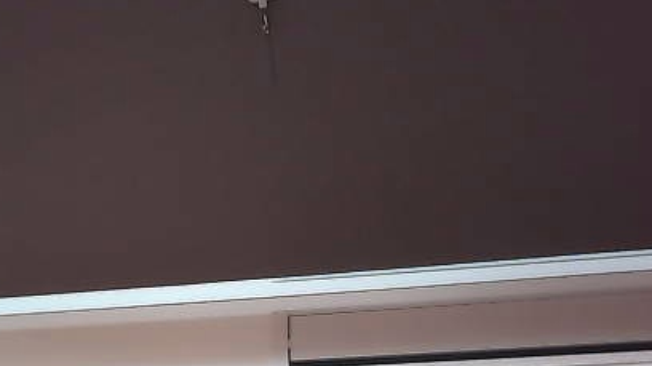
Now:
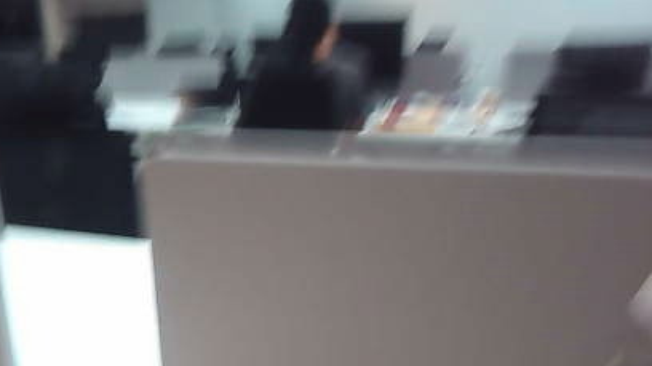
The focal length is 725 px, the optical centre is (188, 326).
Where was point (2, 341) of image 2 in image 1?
out of view
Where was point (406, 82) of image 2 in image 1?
hidden
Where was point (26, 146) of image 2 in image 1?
out of view
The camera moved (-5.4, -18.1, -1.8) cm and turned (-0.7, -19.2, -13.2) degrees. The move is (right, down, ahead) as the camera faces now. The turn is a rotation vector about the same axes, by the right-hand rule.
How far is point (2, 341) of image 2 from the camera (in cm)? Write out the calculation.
Same point in image 1: out of view, so can't triangulate
Depth by eye ≈ 81.2 cm
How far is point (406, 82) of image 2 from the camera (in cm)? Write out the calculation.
Same point in image 1: hidden, so can't triangulate
Depth by eye ≈ 385.8 cm
